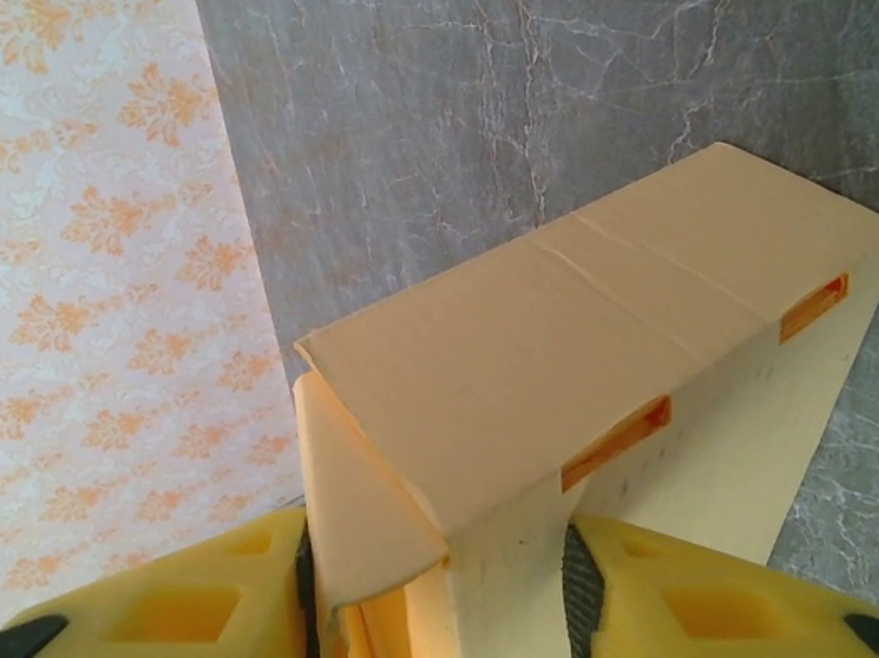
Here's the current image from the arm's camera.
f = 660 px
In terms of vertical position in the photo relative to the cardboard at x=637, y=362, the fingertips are further down.
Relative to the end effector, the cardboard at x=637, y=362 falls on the right.
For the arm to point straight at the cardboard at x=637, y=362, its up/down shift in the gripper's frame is 2.4 cm up.
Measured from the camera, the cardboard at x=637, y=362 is 9.3 cm away.
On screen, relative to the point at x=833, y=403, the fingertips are lower.
